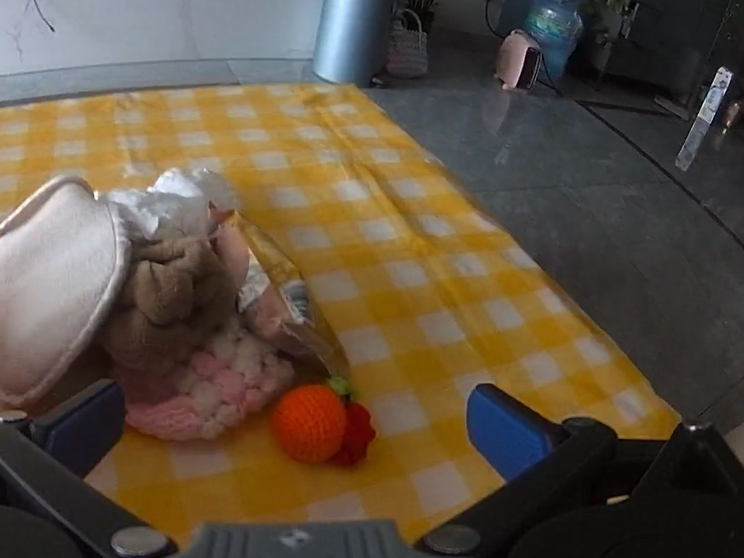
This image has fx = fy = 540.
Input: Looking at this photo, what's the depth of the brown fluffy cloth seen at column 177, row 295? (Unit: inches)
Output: About 9.7in.
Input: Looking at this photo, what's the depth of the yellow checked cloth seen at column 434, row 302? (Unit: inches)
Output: About 15.3in.
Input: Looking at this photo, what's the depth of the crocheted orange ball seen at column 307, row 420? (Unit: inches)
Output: About 10.3in.
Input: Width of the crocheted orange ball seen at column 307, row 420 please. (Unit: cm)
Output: About 3.9cm.
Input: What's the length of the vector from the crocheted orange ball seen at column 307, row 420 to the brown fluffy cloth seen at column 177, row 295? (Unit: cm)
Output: About 9.0cm.
